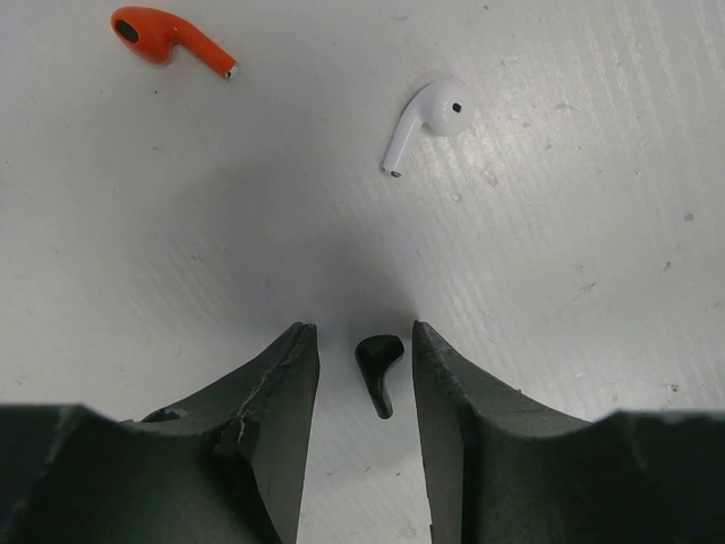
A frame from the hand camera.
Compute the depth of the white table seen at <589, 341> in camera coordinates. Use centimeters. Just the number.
15.4
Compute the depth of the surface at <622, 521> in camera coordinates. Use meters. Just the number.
0.032
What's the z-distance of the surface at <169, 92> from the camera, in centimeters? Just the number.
13.0
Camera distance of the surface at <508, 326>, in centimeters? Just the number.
15.2
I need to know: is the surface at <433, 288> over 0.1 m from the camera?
Yes
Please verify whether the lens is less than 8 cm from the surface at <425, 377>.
No
